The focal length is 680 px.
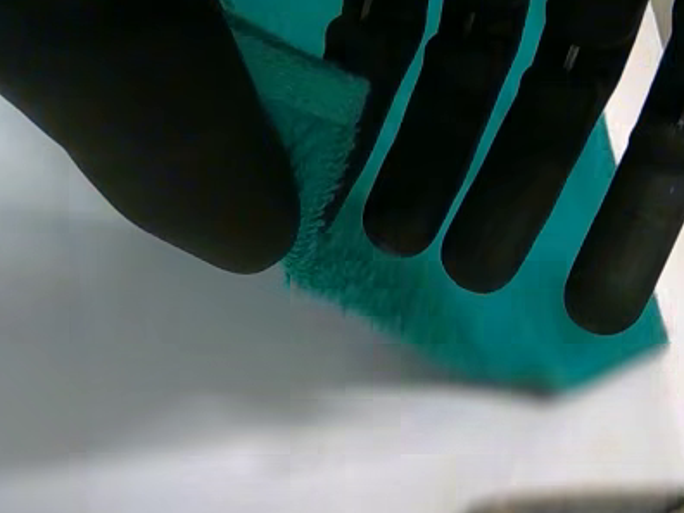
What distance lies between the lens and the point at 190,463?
0.611 ft

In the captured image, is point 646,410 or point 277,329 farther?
point 646,410

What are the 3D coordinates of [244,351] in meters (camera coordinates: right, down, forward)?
(-0.029, 0.029, 0.207)

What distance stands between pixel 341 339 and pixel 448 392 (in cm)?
5.8

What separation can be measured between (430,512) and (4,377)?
14.7cm

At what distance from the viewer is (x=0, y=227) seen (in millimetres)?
173

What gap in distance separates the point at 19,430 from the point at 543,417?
0.734ft

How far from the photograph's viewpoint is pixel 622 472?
34.2 centimetres

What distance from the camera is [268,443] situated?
204mm

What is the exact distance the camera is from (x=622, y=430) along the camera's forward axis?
14.00 inches

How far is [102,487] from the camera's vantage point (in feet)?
0.56

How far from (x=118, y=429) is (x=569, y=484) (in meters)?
0.22

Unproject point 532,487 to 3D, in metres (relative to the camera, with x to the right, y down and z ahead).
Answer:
(0.083, 0.100, 0.283)

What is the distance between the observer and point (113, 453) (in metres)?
0.17

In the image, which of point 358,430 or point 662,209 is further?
point 358,430

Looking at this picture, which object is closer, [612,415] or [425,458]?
[425,458]

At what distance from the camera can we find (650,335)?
400 millimetres

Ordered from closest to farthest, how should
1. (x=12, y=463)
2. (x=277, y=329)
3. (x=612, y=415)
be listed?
(x=12, y=463) < (x=277, y=329) < (x=612, y=415)

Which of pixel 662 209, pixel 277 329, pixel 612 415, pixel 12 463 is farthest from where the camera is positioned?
pixel 612 415

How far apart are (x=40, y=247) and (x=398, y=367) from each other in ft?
0.42

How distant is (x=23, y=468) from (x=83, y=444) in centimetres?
1.5

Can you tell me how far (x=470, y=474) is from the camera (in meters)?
0.26

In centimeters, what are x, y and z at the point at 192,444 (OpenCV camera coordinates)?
(-4.1, 5.2, 18.8)
